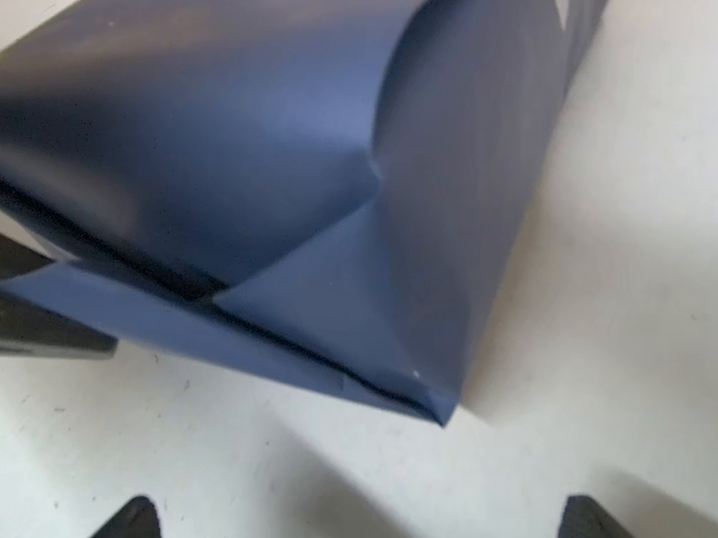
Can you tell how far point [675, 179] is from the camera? roughly 15 cm
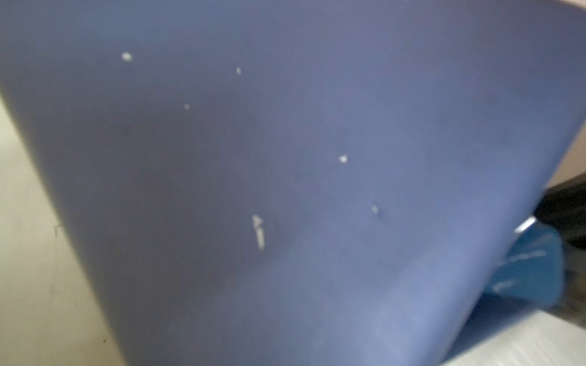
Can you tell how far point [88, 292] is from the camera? roughly 11 cm
